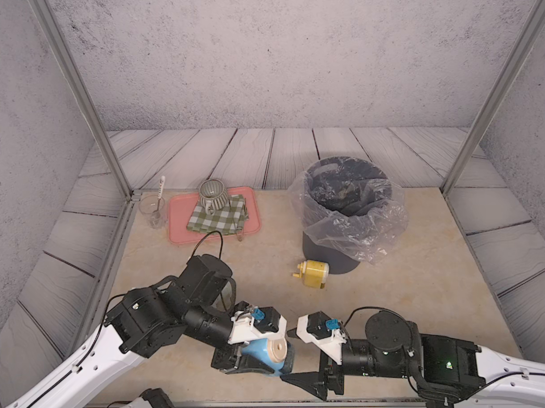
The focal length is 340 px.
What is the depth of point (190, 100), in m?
1.008
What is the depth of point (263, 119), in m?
1.061
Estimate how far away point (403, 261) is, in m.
1.048
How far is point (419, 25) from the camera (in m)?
0.853
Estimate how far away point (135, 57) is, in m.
0.911
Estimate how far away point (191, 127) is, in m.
1.077
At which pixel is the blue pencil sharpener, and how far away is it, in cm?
(273, 352), 55.6 cm
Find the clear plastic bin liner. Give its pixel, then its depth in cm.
(348, 201), 99.1 cm
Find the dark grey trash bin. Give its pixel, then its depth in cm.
(345, 199), 97.4 cm
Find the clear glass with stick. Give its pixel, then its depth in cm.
(154, 205), 112.6 cm
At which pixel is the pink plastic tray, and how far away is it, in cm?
(181, 206), 118.8 cm
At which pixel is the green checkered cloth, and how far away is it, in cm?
(232, 218), 113.2 cm
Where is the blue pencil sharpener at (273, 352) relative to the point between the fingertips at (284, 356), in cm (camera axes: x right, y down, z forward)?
-2.0, -2.4, -3.9
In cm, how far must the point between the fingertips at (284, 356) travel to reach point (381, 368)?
16.6
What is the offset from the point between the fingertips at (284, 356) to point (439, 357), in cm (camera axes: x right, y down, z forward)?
22.2, -4.2, -10.4
